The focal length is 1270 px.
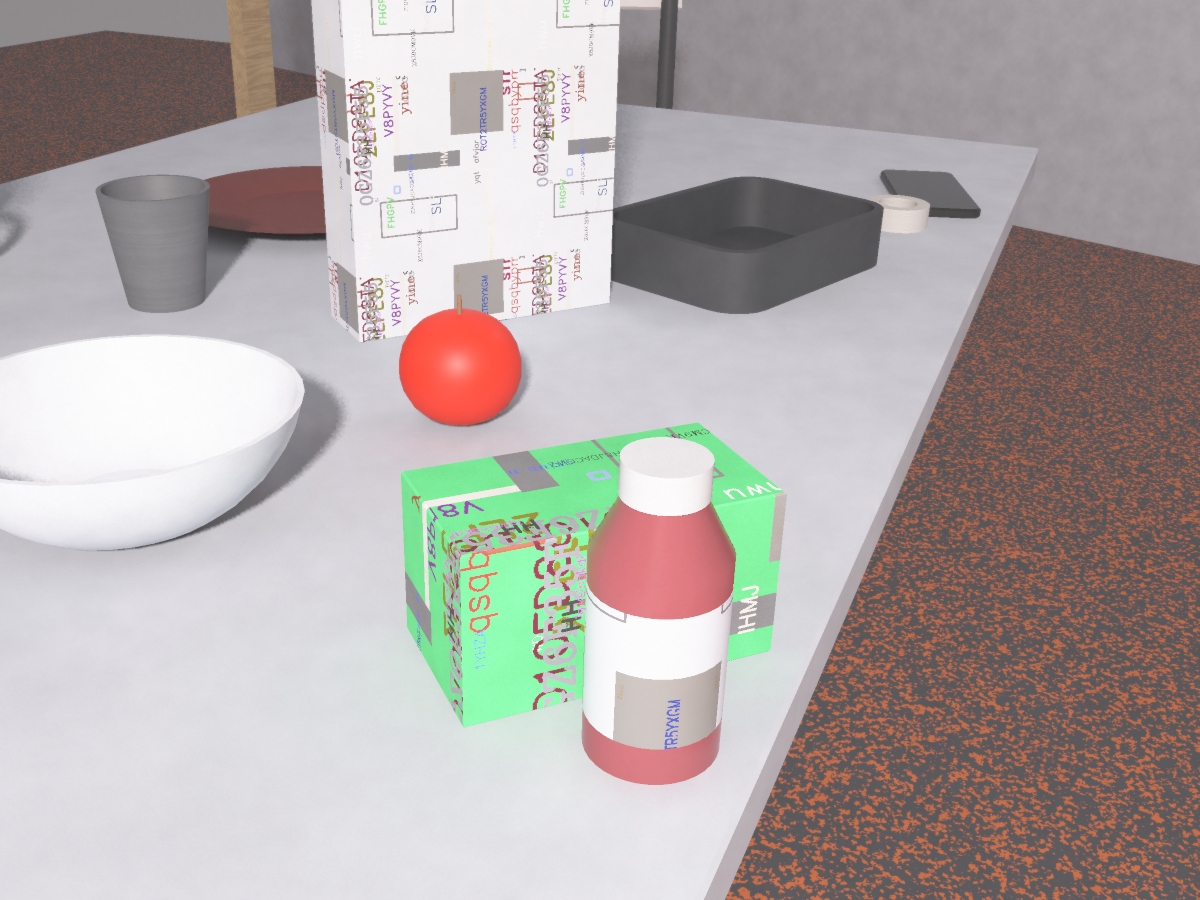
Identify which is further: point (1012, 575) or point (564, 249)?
point (1012, 575)

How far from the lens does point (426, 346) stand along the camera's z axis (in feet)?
2.14

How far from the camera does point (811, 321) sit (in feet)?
2.79

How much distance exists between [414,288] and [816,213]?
0.37 m

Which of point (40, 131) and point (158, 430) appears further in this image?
point (40, 131)

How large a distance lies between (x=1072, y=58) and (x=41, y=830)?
11.284 ft

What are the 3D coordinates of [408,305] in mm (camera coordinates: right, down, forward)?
(-120, -90, 796)

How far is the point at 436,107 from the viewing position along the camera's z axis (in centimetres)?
75.4

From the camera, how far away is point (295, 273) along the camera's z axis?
91.1 centimetres

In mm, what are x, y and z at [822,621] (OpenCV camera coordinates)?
(91, 70, 522)

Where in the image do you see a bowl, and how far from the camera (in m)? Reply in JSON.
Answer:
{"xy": [137, 431], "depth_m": 0.632}

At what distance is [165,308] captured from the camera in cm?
82.7

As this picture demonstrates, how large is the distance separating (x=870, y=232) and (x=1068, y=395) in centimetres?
166.6

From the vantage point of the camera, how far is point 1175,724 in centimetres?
153.2

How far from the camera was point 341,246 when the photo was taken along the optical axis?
0.79m

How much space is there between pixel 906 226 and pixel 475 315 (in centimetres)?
51.3

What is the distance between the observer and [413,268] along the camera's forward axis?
2.585 feet

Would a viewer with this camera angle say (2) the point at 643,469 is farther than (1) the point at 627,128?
No
